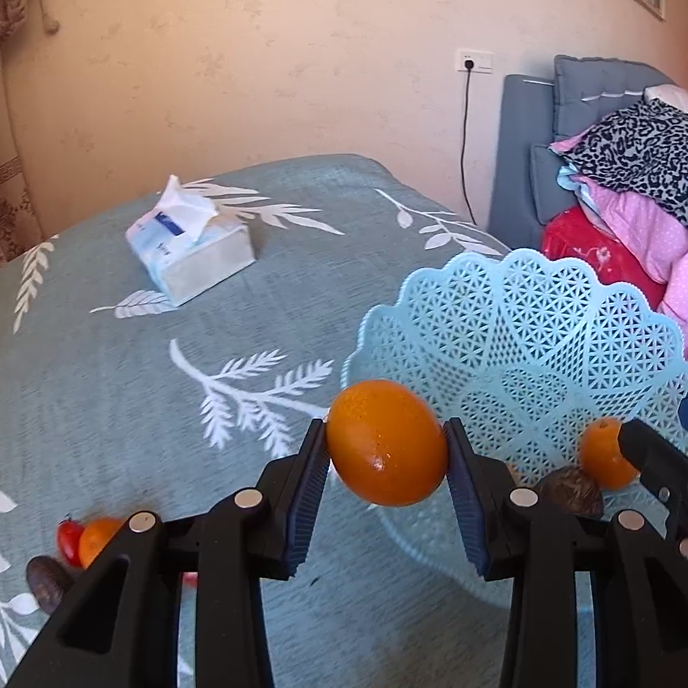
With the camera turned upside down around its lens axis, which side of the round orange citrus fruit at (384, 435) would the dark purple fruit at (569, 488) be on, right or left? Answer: left
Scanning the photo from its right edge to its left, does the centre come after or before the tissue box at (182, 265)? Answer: before
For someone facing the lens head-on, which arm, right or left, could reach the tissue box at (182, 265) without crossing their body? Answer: right
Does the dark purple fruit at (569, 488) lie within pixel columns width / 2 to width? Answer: yes
